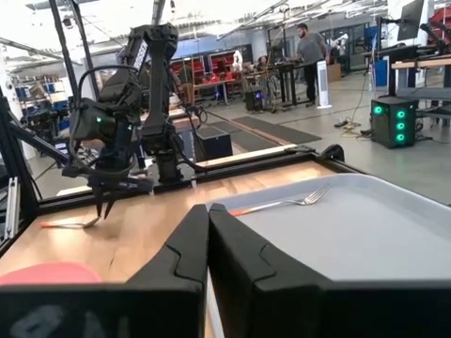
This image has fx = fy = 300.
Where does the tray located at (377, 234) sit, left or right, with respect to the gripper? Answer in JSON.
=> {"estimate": "right"}
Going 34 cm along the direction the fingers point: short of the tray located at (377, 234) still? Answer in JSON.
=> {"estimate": false}
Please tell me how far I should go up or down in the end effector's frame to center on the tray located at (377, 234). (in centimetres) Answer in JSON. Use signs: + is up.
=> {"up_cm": -18.0}
